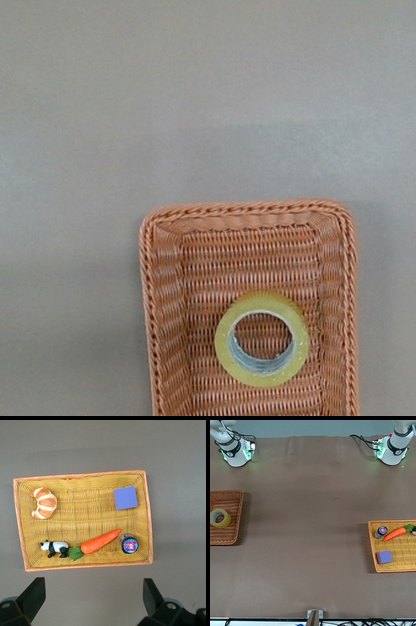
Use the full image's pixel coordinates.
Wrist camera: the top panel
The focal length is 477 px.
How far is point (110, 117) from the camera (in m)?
0.57
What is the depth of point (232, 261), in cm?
59.5
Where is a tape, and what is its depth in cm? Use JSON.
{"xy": [261, 379], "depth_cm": 56.9}
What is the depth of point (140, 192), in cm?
58.4
